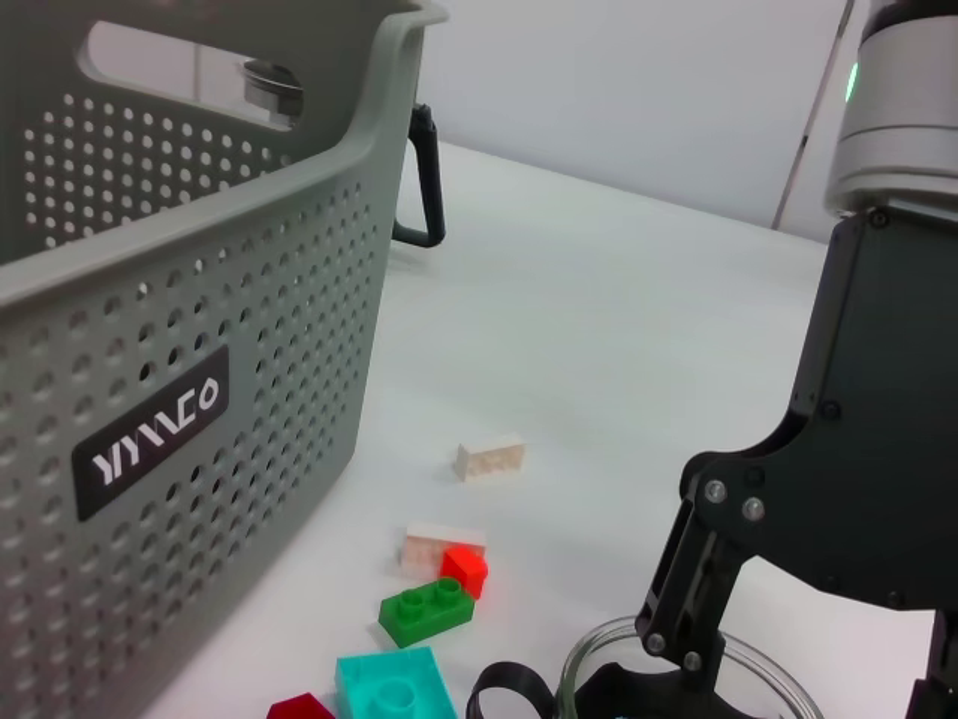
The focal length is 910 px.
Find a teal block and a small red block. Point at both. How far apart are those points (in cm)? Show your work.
Teal block: at (394, 685), depth: about 28.7 cm
Small red block: at (464, 565), depth: about 33.7 cm
Offset in the image plane: about 3.4 cm
Depth offset = 33.7 - 28.7 = 5.0 cm
Total distance = sqrt(offset in the image plane^2 + depth offset^2) = sqrt(3.4^2 + 5.0^2) = 6.0 cm
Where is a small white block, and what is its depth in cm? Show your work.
Position in the image: (497, 456)
Edge pixels: (456, 464), (525, 450)
Size in pixels = sqrt((525 - 456)^2 + (464 - 450)^2) = 70 px
Actual size: about 3.3 cm
Distance = focal length * actual size / size in pixels = 910 * 3.3 / 70 = 42.9 cm
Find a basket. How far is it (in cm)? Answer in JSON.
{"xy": [184, 345], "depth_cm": 22.7}
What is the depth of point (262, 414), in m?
0.279
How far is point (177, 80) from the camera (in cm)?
59.8
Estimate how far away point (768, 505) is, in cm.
22.1
